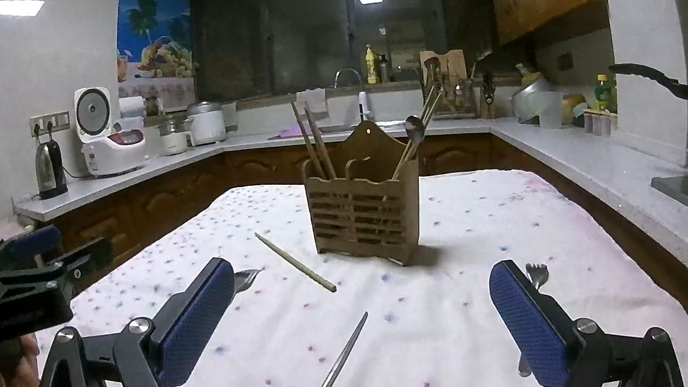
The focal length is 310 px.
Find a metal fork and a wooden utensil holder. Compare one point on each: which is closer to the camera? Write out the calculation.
Metal fork: pixel (537, 271), depth ≈ 31.7 cm
Wooden utensil holder: pixel (363, 215), depth ≈ 40.3 cm
Comparison: 31.7 < 40.3
Closer: metal fork
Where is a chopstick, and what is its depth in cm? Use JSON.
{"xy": [288, 257], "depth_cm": 43.0}
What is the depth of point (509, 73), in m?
1.84
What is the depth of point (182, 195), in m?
1.30
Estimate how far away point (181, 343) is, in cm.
6.6
